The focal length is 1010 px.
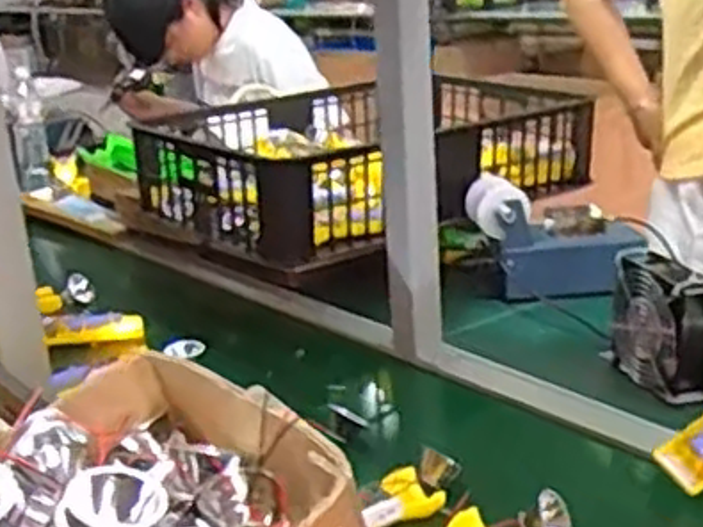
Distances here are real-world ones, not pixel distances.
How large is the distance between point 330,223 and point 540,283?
0.871 ft

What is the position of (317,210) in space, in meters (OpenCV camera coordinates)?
(-0.040, -0.061, 1.188)

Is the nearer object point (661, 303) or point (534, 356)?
point (661, 303)

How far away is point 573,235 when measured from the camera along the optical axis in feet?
4.087

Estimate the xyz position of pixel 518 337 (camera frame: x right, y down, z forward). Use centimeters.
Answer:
(18.8, 8.3, 114.6)

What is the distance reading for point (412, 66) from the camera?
100.0 centimetres

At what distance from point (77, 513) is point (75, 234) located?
1.278 metres

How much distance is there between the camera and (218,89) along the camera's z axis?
2.181 meters

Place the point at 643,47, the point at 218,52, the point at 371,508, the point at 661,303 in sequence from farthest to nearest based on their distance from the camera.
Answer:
1. the point at 218,52
2. the point at 643,47
3. the point at 661,303
4. the point at 371,508

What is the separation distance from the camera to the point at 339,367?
1277mm

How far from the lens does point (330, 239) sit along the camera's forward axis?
1.206 metres

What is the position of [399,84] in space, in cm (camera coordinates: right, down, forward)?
(4.7, -17.6, 100.5)

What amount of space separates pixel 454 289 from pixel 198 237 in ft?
1.122

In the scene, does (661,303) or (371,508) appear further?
(661,303)

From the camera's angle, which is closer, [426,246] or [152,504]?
[152,504]

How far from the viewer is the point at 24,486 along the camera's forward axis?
1.694ft

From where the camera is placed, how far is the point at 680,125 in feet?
4.827

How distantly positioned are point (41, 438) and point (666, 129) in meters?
1.195

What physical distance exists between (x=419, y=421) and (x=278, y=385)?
0.693 feet

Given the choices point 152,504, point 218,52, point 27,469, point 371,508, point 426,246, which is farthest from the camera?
point 218,52

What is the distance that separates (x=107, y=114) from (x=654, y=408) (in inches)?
64.02

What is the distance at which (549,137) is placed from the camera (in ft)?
4.613

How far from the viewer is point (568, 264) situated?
1.234 metres
